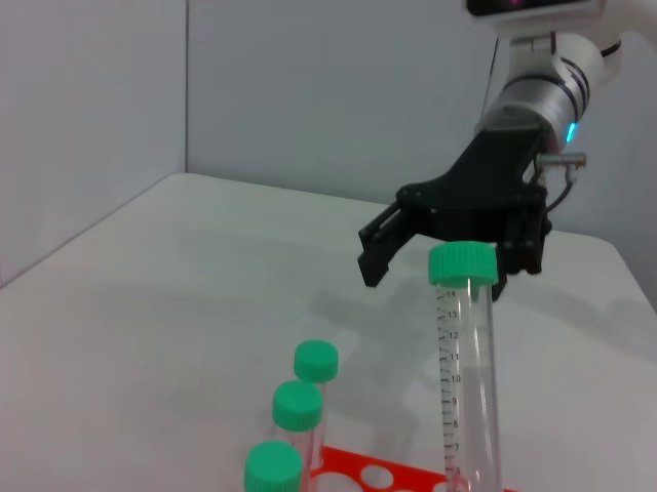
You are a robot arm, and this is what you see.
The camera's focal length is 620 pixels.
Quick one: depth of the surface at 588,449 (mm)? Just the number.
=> 432
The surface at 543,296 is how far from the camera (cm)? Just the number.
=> 63.7
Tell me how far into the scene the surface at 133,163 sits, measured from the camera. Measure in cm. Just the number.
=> 71.7
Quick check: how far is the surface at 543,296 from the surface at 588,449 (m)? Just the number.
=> 0.227
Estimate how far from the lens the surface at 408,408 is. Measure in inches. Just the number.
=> 17.6
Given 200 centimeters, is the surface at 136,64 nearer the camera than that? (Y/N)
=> Y.
